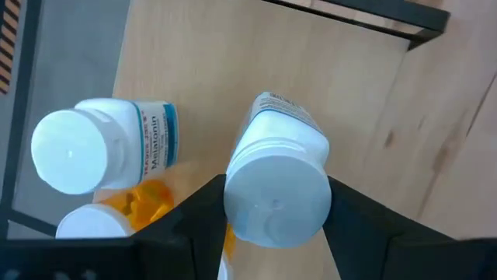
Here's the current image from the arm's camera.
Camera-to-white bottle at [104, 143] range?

111 mm

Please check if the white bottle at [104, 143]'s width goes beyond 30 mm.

yes

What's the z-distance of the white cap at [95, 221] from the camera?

139 mm

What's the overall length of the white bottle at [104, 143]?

82 mm

